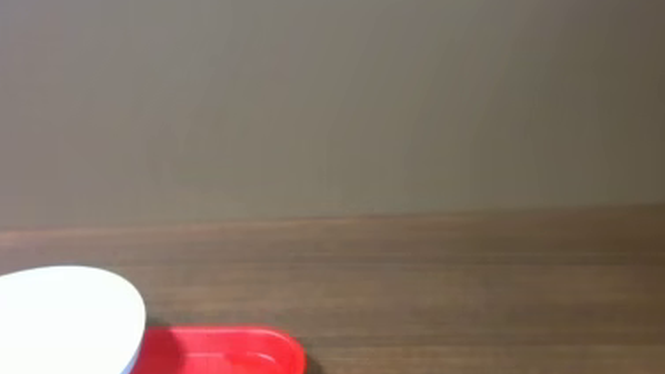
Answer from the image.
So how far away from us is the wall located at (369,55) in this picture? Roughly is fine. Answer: 57 cm
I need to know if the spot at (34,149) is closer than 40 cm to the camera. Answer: no
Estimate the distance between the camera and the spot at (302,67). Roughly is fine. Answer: 58 cm
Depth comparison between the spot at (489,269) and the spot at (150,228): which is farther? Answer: the spot at (150,228)
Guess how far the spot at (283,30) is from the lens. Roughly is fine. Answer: 57 cm
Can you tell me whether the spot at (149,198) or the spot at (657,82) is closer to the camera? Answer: the spot at (657,82)
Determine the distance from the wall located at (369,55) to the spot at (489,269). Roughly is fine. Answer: 24 cm
